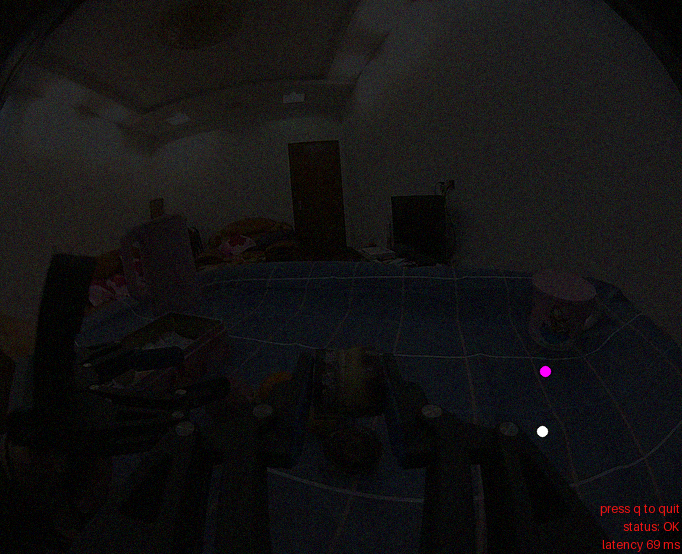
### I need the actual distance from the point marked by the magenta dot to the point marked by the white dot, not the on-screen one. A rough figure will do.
4 inches

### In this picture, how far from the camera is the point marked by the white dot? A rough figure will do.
6 inches

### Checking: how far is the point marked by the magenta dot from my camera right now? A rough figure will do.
9 inches

